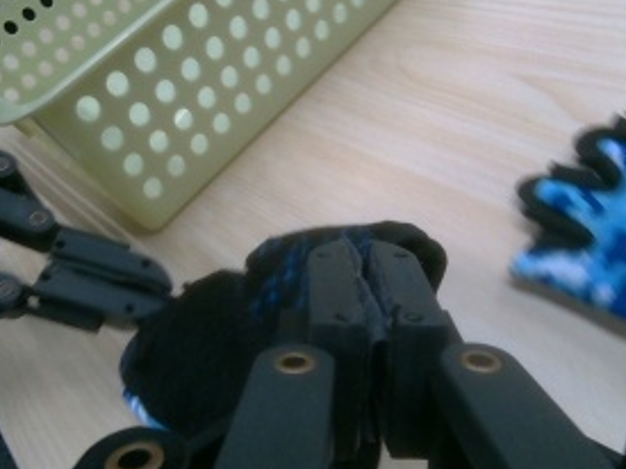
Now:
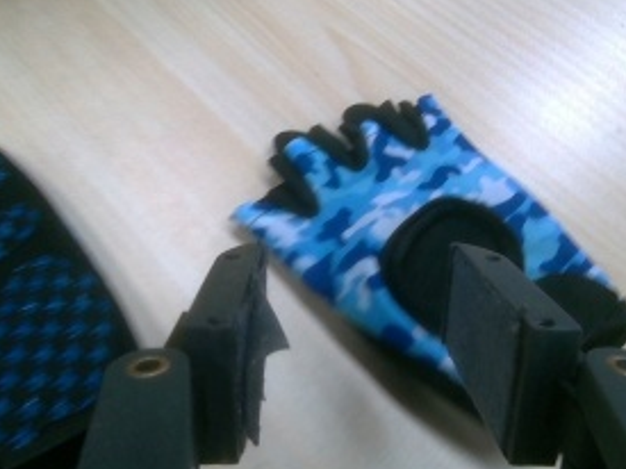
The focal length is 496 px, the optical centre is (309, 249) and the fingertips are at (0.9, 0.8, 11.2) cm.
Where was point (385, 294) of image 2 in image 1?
out of view
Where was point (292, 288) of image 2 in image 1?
[603, 325]
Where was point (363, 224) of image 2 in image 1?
out of view
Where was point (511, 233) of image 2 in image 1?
out of view
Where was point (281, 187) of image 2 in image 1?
[542, 230]
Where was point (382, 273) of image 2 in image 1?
out of view
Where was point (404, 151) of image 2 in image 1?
out of view
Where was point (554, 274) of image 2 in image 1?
out of view
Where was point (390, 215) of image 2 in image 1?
out of view
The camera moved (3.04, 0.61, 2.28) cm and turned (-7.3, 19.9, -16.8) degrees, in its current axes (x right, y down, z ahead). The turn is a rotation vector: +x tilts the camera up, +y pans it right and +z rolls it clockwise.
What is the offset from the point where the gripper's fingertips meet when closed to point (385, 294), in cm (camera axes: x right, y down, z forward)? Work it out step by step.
Match in image 1: out of view, so can't triangulate
Estimated depth ≈ 13.4 cm
Right of the camera = (x − centre x) × depth ÷ focal length = (385 − 309) × 13.4 ÷ 496 = 2.1 cm
Down from the camera = (y − centre y) × depth ÷ focal length = (294 − 249) × 13.4 ÷ 496 = 1.2 cm
From the fingertips = (right, down, depth) − fingertips = (2.1, 1.2, 13.4) − (0.9, 0.8, 11.2) = (1.2, 0.4, 2.2) cm
Between the fingers? no
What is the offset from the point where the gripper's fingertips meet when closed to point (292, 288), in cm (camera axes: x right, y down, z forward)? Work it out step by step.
Match in image 1: (603, 325)
Lens distortion: small
With the camera's turn undone = (603, 325) rotated by (7.3, -19.9, 16.8) degrees = (382, 304)
Shift in x = 382 − 292 = 90 px
Pixels from centre = 382 − 309 = 73 px
Depth = (focal length × move right − pixels from centre × move ahead) ÷ shift = (496 × 3.04 − 73 × 2.28) ÷ 90 = (1507.84 − 166.44) ÷ 90 = 1341.4 ÷ 90 = 14.9 cm
Right of the camera = (x − centre x) × depth ÷ focal length = (292 − 309) × 14.9 ÷ 496 = -0.5 cm
Down from the camera = (y − centre y) × depth ÷ focal length = (288 − 249) × 14.9 ÷ 496 = 1.2 cm
From the fingertips = (right, down, depth) − fingertips = (-0.5, 1.2, 14.9) − (0.9, 0.8, 11.2) = (-1.4, 0.4, 3.7) cm
Between the fingers? no
